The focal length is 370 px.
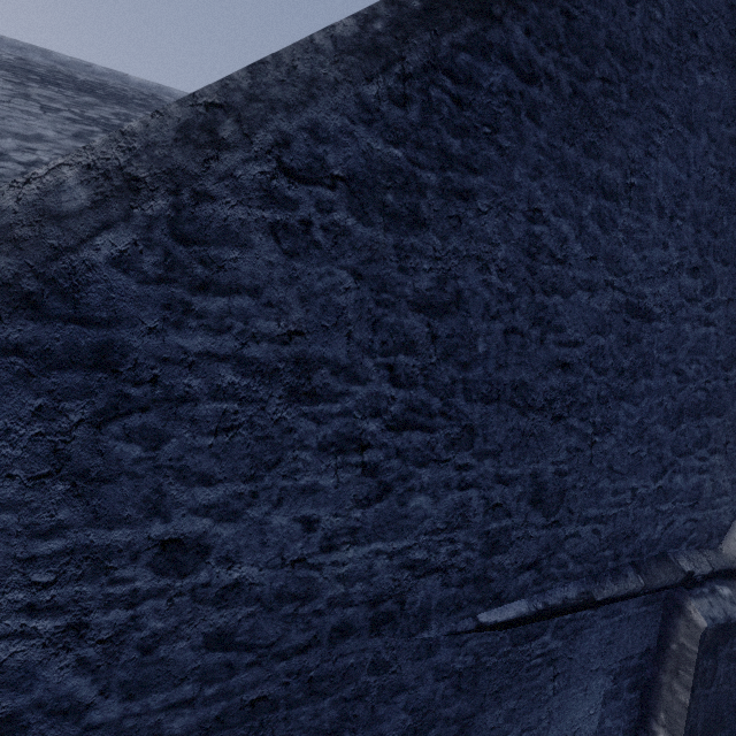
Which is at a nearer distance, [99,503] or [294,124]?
[99,503]

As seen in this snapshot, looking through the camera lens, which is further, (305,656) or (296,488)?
(305,656)

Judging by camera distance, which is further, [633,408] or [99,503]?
[633,408]

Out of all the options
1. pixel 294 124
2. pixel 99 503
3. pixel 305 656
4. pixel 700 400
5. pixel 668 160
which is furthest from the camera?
pixel 700 400

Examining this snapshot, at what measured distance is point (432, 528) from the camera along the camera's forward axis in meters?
2.22

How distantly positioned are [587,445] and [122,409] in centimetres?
295

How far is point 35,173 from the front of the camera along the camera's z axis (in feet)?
4.52

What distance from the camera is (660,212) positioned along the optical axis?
2.84 metres

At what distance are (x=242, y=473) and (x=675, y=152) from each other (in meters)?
3.84

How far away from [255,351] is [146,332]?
436 millimetres

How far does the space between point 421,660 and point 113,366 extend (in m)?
2.44

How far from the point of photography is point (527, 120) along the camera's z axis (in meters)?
2.21

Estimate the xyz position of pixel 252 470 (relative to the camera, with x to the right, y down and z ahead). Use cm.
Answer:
(-54, 49, 173)

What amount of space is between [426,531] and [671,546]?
2.83 m

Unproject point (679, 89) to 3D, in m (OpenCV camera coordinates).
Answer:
(2.36, -2.11, 2.79)

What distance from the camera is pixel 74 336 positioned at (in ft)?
4.60

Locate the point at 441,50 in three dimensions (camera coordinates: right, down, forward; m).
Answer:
(0.38, -1.66, 1.92)

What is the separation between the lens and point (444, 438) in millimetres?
2189

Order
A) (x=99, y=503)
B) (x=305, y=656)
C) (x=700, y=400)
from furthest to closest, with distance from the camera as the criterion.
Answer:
(x=700, y=400) > (x=305, y=656) > (x=99, y=503)

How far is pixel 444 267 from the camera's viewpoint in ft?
6.79

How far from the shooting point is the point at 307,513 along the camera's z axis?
73.7 inches

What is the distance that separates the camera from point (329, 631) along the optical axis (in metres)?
2.01

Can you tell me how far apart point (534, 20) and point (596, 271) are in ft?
5.14
